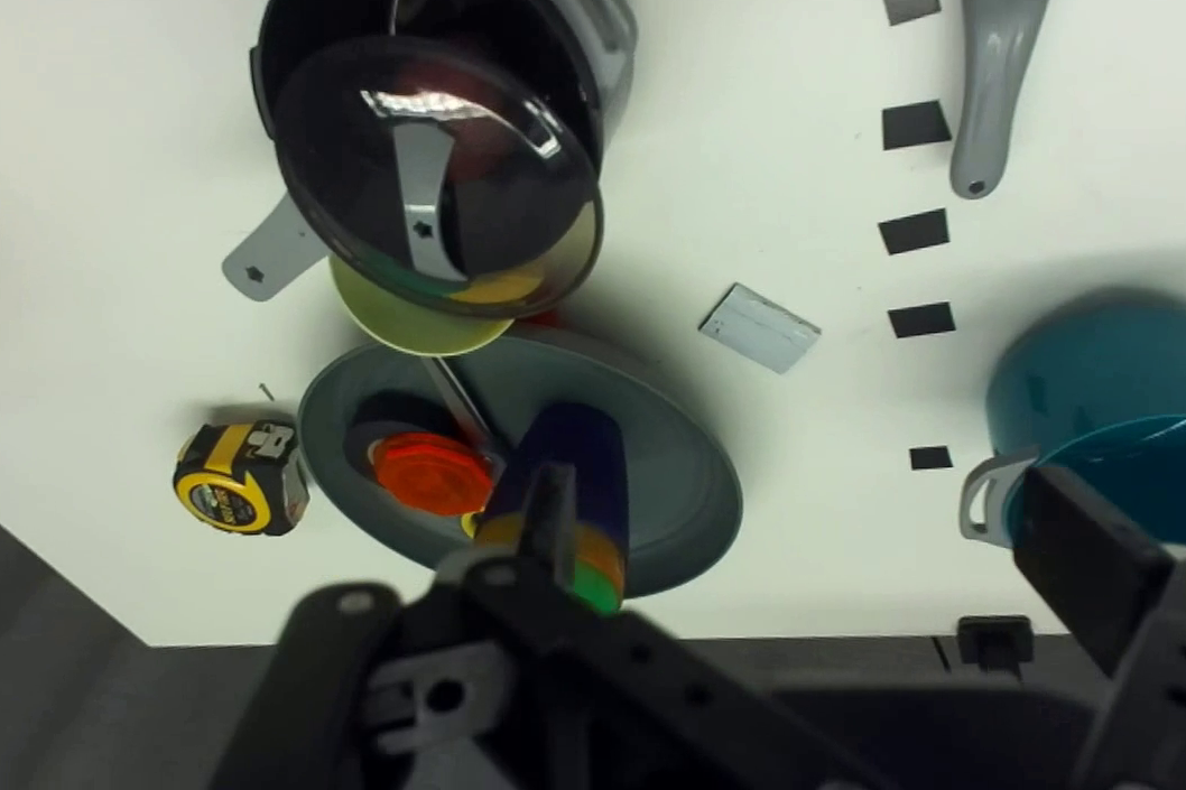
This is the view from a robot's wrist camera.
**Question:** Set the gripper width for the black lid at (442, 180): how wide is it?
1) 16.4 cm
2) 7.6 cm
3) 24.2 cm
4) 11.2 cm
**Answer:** 4

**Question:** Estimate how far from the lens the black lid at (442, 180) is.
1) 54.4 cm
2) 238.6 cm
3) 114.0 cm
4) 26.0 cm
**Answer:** 4

